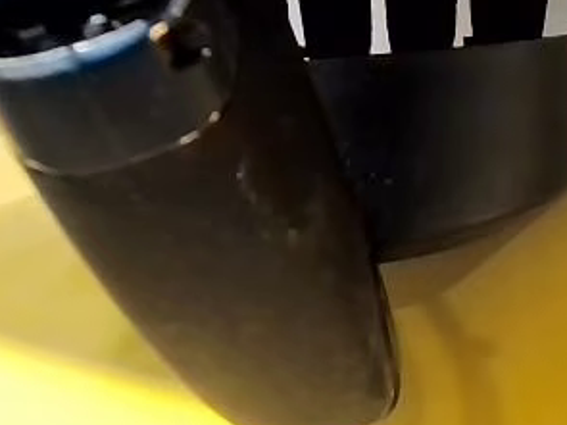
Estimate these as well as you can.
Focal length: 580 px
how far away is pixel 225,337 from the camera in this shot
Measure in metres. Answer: 0.078 metres.
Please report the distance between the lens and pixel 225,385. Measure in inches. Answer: 3.3 inches.
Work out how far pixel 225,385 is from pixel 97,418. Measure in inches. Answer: 3.3 inches.
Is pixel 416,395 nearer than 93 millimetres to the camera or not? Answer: No.
